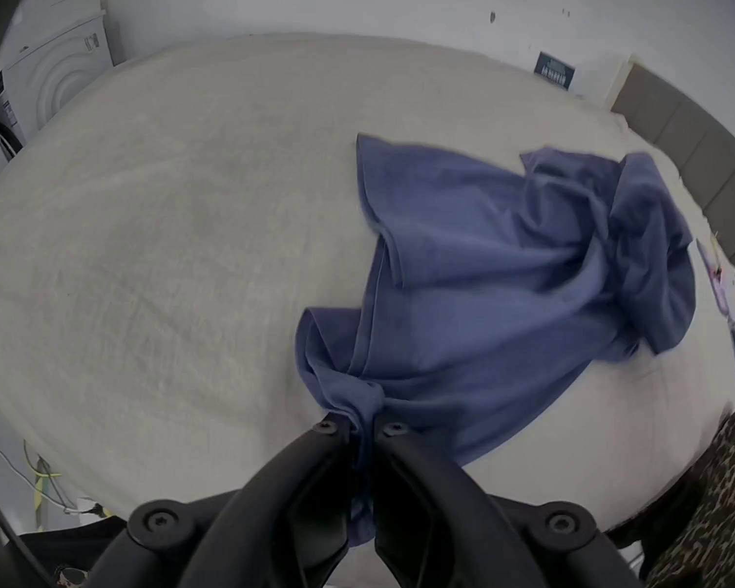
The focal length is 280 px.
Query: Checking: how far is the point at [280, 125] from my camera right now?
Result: 9.3 inches
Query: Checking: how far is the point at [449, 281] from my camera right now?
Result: 6.3 inches
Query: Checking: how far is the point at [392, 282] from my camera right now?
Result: 6.1 inches
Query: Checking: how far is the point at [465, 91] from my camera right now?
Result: 13.9 inches
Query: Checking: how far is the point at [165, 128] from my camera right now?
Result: 9.1 inches
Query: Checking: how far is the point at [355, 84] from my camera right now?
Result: 12.1 inches
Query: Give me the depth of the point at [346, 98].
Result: 10.9 inches
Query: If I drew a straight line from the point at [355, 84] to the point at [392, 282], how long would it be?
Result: 12.5 inches
